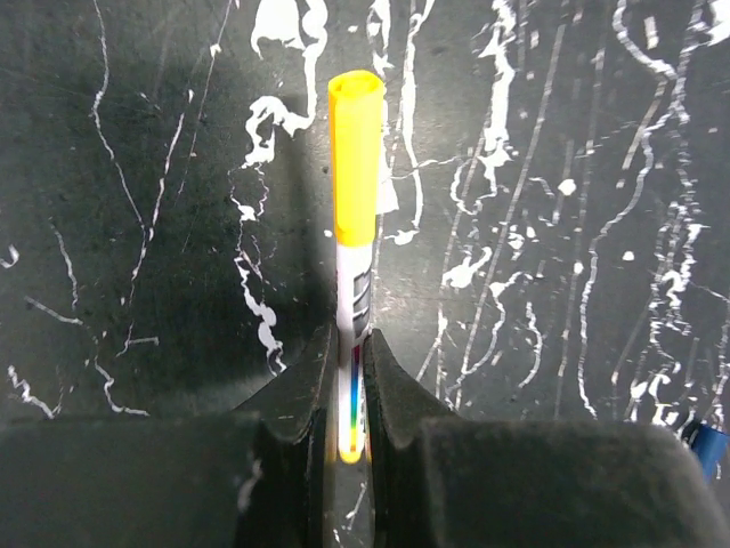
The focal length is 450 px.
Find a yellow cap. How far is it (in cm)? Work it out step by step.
Location: (356, 91)
Endpoints: (356, 71), (356, 246)
Apparent size = 246 − 71 = 175 px
True size ≈ 4.1 cm
Distance from the camera = focal length × true size / apparent size = 450 × 4.1 / 175 = 10.5 cm
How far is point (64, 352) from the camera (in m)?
0.14
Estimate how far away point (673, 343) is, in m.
0.22
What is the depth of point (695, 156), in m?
0.19
